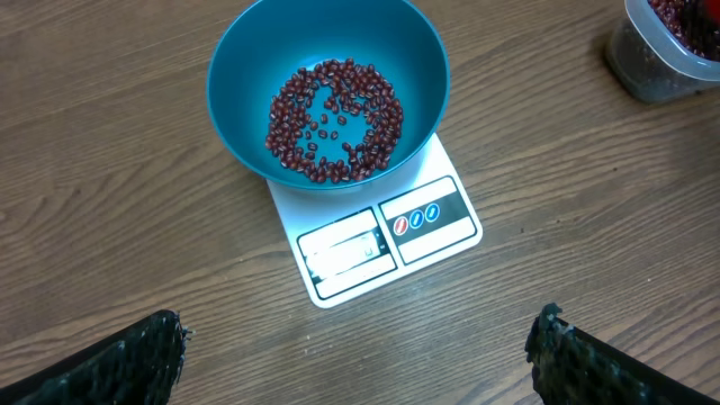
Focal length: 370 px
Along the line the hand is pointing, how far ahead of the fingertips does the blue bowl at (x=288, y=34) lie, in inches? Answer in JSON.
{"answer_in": 10.1}
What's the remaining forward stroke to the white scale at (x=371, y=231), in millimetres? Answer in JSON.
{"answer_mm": 190}
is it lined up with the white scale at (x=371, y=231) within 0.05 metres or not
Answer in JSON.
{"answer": false}
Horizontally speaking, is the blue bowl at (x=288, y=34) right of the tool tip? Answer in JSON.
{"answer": false}
